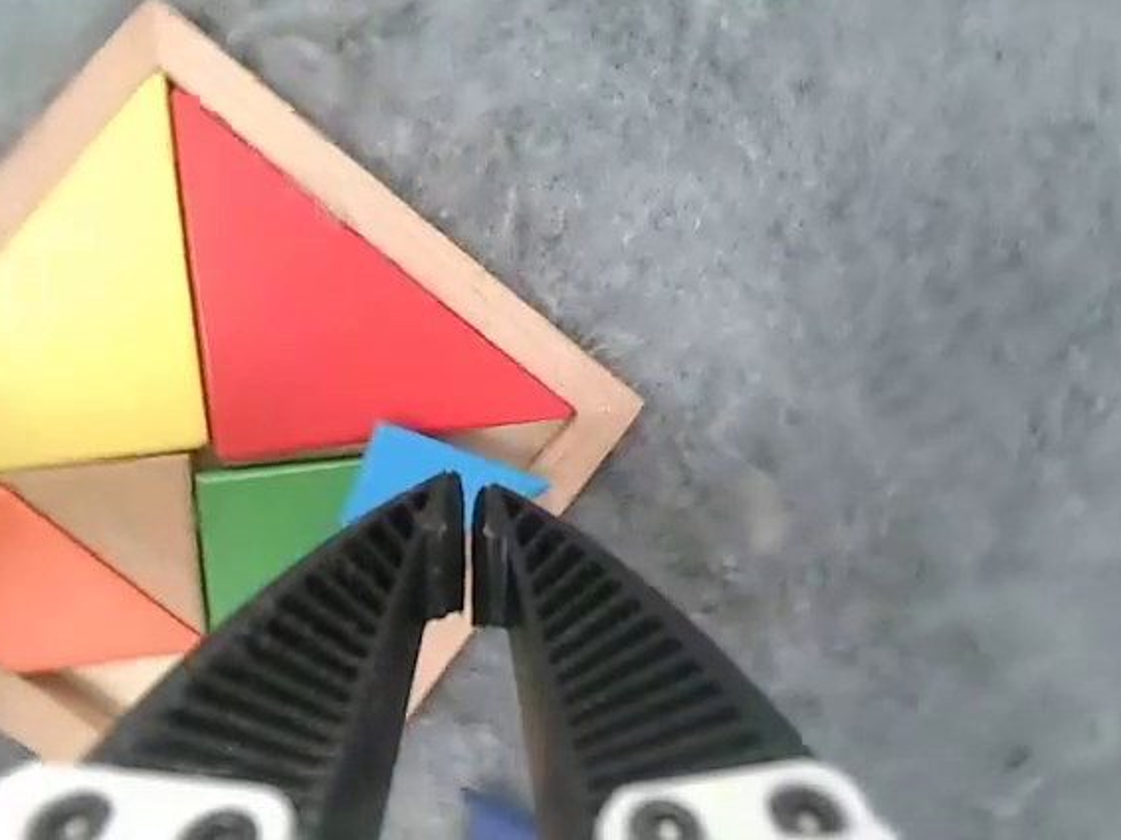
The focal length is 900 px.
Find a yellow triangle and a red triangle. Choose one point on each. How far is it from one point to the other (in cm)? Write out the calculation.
Yellow triangle: at (66, 363), depth ≈ 16.9 cm
Red triangle: at (325, 343), depth ≈ 17.4 cm
Offset in the image plane ≈ 4.8 cm
Depth offset = 17.4 - 16.9 = 0.5 cm
Distance = √(offset in the image plane² + depth offset²) = √(4.8² + 0.5²) = 4.8 cm
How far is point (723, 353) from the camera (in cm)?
19.6
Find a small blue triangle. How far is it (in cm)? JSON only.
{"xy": [401, 458], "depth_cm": 17.2}
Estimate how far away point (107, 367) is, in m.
0.170
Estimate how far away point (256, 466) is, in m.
0.175
